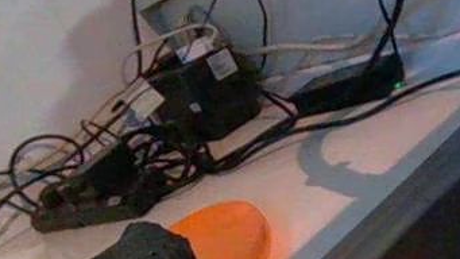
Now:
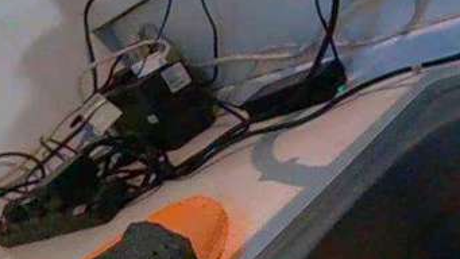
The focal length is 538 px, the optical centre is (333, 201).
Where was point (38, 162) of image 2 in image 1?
[78, 146]
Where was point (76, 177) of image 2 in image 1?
[113, 165]
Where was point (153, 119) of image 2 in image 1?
[195, 107]
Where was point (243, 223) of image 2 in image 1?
[286, 234]
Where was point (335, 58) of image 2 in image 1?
[394, 52]
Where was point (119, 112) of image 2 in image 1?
[161, 99]
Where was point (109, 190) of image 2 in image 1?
[147, 181]
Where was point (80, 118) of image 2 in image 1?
[122, 102]
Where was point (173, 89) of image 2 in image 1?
[218, 77]
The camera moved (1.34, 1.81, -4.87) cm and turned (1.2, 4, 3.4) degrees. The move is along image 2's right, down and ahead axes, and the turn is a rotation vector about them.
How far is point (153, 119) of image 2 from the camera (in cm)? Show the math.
Match in image 1: (195, 107)
Lens distortion: small
Without the rotation = (195, 107) rotated by (-1.2, -4, -3.4) degrees = (150, 126)
Disparity in y = 126 - 119 = 7 px, too small to triangulate
Estimated depth: about 77.6 cm
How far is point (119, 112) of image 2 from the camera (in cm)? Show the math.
Match in image 1: (161, 99)
Lens distortion: small
Without the rotation = (161, 99) rotated by (-1.2, -4, -3.4) degrees = (114, 120)
Disparity in y = 120 - 112 = 8 px, too small to triangulate
Estimated depth: about 79.5 cm
